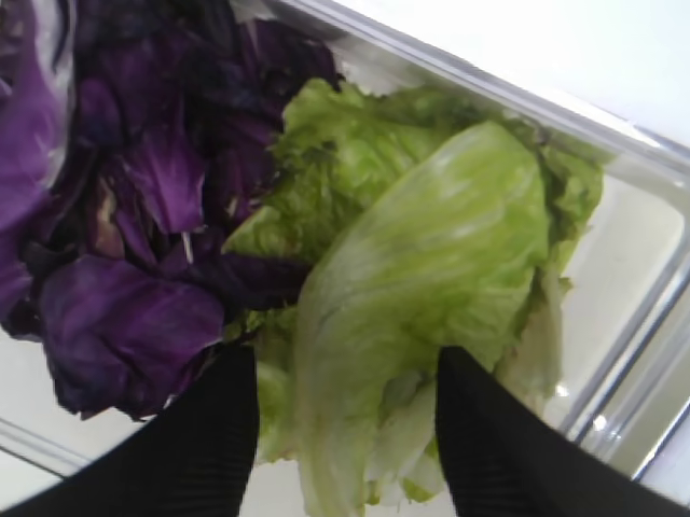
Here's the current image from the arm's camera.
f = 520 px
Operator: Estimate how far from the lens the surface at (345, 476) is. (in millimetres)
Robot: 135
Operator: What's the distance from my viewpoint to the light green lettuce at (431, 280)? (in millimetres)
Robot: 121
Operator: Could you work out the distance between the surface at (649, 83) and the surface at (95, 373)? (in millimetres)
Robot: 178
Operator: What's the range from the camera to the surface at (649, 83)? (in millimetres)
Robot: 150
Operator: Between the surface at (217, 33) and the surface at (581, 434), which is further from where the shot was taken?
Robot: surface at (581, 434)
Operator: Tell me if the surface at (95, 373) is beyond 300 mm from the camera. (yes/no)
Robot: no
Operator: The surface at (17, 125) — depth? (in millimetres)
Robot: 126
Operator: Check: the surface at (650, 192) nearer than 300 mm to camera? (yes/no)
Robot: yes
